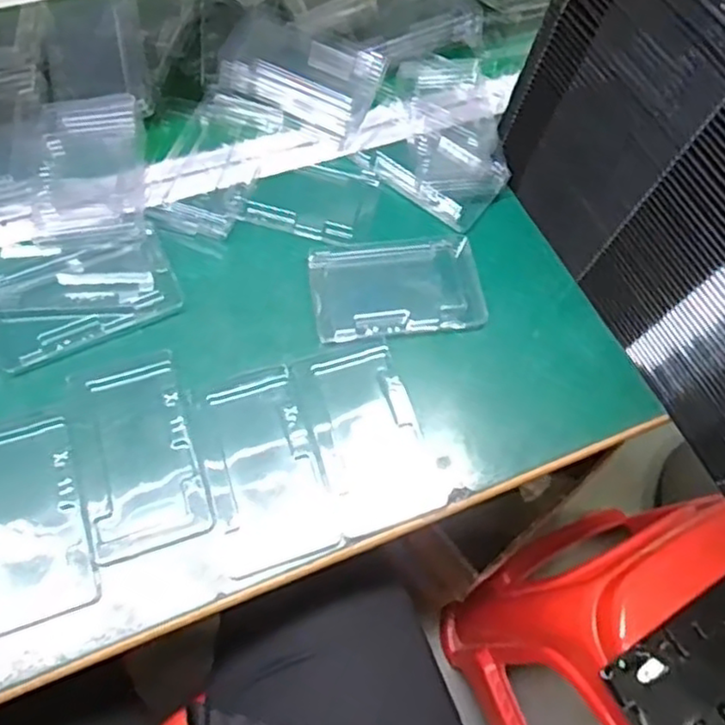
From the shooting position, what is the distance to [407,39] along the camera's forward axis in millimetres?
584

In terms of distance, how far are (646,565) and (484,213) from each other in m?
0.429

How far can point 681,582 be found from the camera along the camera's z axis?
0.743m

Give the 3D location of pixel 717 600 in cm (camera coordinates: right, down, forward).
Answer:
(35.4, 23.3, 73.5)

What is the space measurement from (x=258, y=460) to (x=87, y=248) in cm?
21.5

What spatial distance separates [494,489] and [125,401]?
0.262 m

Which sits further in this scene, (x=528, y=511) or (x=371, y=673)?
(x=528, y=511)

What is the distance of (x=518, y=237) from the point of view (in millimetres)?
564

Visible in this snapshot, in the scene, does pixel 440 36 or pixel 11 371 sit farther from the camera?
pixel 440 36

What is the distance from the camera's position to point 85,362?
481 millimetres

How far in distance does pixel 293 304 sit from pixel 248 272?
0.149 feet

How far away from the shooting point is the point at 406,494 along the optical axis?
477 millimetres

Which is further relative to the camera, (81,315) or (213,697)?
(213,697)

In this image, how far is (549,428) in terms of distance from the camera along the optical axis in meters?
0.509

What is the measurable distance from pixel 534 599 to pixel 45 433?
0.650 metres

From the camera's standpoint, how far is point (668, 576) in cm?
74.8

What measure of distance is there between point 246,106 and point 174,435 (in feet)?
0.953

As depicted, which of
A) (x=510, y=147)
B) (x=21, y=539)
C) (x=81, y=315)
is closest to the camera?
(x=21, y=539)

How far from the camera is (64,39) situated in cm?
56.2

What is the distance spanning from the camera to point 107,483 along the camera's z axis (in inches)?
17.91

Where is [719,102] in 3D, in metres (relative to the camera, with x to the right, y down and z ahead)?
(0.197, -0.144, 0.369)

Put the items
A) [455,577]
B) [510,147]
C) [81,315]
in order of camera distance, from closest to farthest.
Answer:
[81,315], [510,147], [455,577]

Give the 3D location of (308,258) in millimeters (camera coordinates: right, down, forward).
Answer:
(-43, -83, 529)
